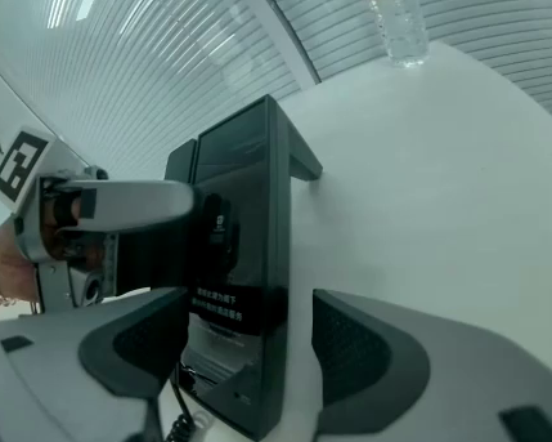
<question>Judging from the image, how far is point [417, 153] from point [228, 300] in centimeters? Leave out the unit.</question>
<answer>19.7</answer>
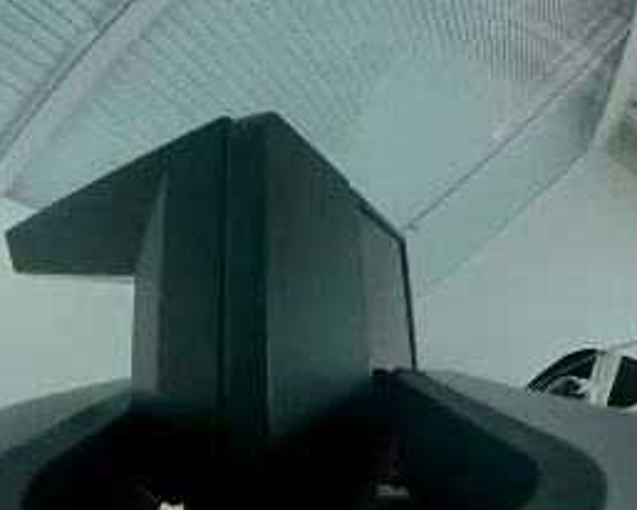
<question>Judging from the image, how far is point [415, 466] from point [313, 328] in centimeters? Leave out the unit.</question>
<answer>5.5</answer>
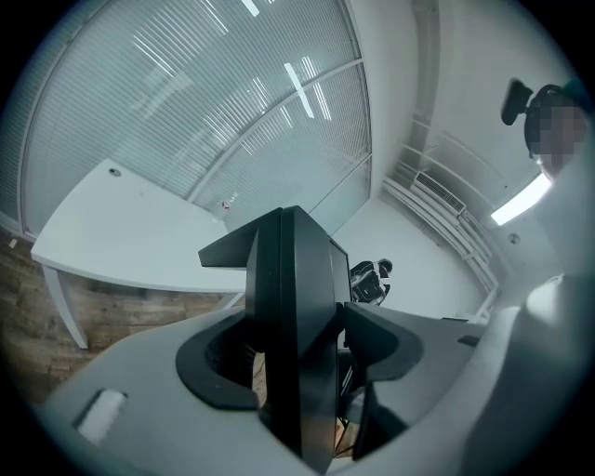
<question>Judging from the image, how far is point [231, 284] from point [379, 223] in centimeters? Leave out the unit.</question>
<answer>273.6</answer>
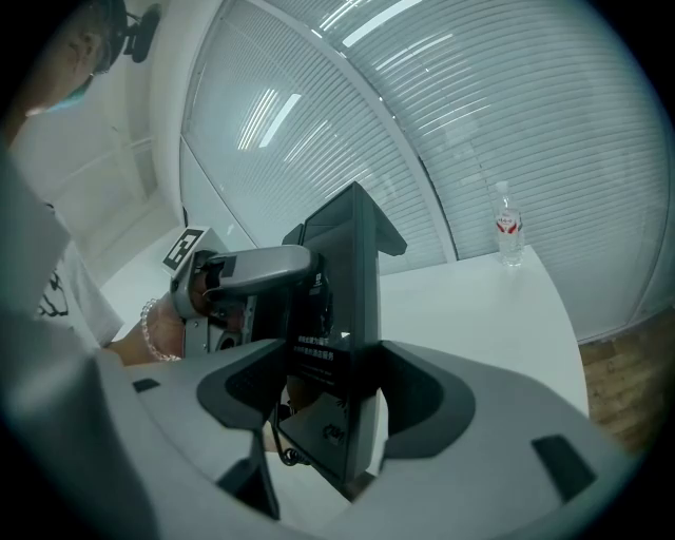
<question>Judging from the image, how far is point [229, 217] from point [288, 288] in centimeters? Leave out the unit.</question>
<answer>127.4</answer>
